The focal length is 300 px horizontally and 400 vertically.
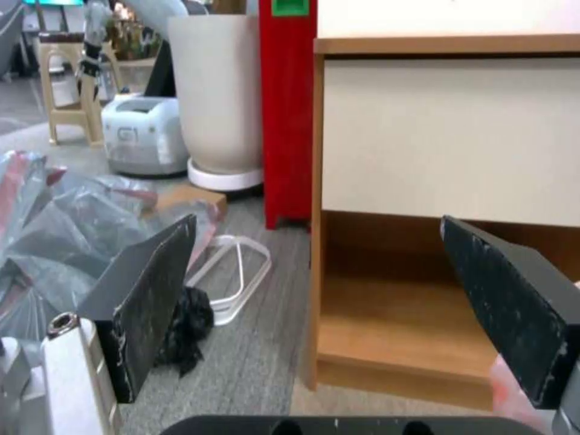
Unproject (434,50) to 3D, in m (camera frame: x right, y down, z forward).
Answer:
(0.155, -0.134, 0.317)

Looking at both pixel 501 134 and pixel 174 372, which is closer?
pixel 501 134

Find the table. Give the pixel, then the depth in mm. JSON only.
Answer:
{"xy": [447, 139], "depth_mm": 352}

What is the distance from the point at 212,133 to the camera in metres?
0.995

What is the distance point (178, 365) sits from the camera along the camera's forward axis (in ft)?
1.874

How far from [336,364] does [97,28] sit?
4.404 ft

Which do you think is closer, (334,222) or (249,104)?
(334,222)

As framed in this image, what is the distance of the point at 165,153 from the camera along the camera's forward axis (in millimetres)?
1247

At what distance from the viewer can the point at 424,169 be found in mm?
368

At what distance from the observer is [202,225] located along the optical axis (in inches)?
31.26

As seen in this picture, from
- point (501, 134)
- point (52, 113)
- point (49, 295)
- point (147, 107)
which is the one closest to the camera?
point (501, 134)

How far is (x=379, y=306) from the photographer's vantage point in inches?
23.03

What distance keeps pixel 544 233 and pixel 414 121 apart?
0.340m

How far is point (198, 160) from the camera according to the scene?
1073 mm

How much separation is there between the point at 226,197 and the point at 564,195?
38.67 inches

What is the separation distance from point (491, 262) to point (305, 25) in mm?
774

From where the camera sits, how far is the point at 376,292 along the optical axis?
0.616 m

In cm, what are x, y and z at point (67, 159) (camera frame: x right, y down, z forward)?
(-119.5, -22.8, 156.4)
